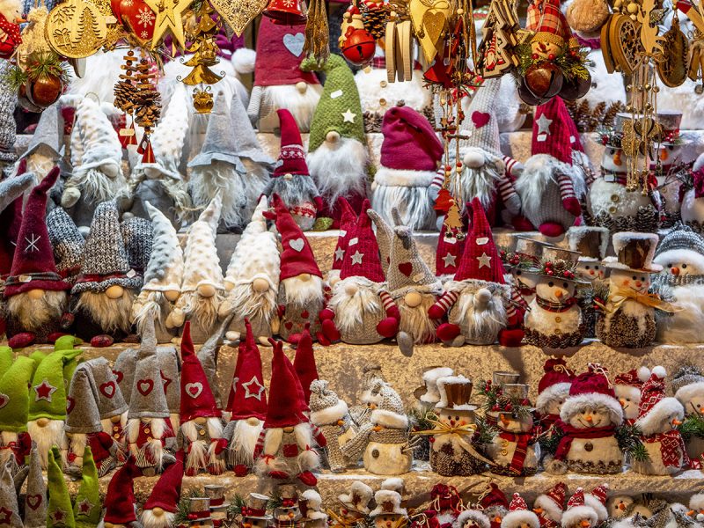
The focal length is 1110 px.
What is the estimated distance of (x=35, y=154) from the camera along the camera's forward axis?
428 cm

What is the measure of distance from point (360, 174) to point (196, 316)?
97cm

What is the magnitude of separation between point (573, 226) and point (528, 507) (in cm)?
116

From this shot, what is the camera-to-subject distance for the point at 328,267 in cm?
429

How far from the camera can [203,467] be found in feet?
11.5

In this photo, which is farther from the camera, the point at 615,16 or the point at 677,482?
the point at 677,482

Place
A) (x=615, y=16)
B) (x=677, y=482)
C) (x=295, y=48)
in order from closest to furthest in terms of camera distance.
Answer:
(x=615, y=16)
(x=677, y=482)
(x=295, y=48)

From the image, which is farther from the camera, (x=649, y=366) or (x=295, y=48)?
(x=295, y=48)

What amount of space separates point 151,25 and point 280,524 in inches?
58.5

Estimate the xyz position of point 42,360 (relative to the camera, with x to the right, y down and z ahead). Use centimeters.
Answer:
(-102, 32, 365)

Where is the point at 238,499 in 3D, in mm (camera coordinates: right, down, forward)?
(-345, 717, 3377)

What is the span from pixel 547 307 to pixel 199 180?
1.45m

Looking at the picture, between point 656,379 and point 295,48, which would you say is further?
point 295,48

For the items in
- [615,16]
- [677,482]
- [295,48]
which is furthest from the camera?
[295,48]

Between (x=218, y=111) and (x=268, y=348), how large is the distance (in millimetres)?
1030

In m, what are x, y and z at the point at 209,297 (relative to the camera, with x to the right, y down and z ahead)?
(-0.50, 0.12, 3.89)

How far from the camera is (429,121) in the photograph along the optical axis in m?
4.59

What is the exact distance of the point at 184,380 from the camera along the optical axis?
3.54 meters

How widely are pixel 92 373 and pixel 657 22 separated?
2.02 m

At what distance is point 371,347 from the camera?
152 inches

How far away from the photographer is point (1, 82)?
432cm

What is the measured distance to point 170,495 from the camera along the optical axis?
11.0ft

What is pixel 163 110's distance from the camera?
4637 millimetres
